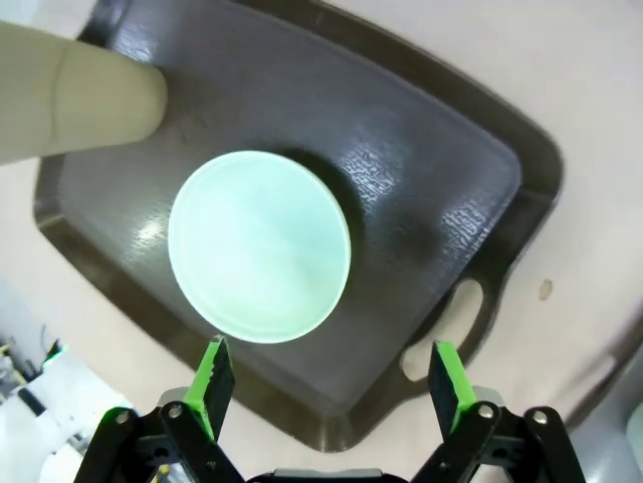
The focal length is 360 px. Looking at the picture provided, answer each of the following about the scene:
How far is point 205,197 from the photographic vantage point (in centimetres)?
22.2

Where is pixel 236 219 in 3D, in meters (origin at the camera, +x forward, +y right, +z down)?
(0.251, -0.060, -0.020)

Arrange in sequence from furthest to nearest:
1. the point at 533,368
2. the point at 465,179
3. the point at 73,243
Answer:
the point at 73,243 > the point at 533,368 > the point at 465,179

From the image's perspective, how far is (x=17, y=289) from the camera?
0.386 meters

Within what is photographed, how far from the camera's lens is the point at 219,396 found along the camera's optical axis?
0.117 metres

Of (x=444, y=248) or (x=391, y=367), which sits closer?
(x=444, y=248)

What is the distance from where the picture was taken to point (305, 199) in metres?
0.236

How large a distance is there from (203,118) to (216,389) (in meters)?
0.203

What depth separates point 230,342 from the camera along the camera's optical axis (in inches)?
11.66

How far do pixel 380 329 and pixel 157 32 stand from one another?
0.292 metres

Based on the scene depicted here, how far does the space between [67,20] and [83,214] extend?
0.215 m

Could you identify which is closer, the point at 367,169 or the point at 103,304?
the point at 367,169

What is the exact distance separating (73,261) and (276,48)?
0.263 metres

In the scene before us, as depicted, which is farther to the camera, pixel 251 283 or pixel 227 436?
pixel 227 436

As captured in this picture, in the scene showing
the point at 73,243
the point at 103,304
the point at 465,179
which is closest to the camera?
the point at 465,179

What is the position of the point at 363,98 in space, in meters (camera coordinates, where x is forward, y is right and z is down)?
(0.221, 0.026, -0.097)

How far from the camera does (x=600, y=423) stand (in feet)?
0.754

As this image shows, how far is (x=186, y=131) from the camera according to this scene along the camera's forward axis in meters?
0.255

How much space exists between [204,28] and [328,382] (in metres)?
0.293

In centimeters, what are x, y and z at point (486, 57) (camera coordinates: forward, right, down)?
(19.7, 10.5, -12.3)

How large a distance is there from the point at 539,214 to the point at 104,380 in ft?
1.538

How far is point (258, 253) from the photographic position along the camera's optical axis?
0.832ft

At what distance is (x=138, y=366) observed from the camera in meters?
0.344
